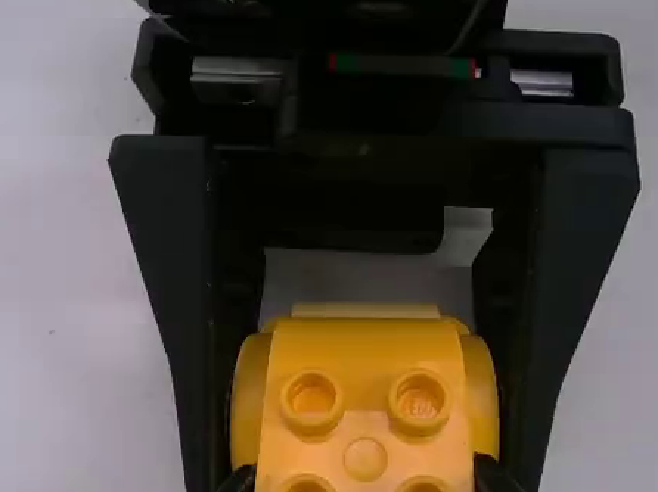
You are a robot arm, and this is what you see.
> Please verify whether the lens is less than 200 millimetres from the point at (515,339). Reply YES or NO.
YES
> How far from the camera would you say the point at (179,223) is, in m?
0.109 metres
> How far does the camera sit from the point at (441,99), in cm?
10.8 centimetres
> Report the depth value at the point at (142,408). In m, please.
0.150 metres
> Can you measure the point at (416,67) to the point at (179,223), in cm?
5.3 centimetres
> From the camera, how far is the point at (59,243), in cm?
18.4 centimetres
